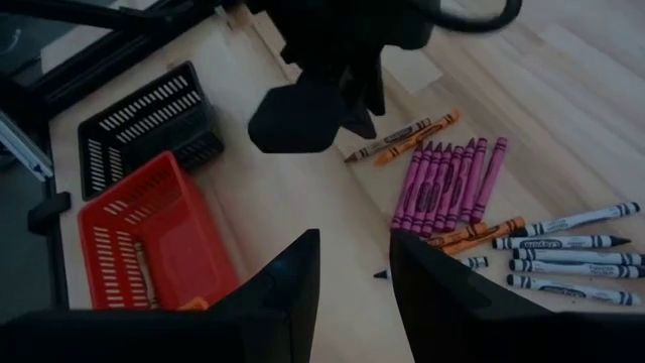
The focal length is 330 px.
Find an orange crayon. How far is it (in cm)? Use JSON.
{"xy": [454, 116], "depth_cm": 31.7}
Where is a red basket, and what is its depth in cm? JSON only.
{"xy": [151, 212], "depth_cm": 35.6}
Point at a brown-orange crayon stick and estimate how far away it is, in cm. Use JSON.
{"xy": [502, 230], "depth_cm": 26.2}
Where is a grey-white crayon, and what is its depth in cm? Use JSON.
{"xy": [621, 297], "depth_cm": 22.5}
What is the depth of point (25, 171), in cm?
45.6
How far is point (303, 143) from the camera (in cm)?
20.4
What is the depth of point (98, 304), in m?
0.274
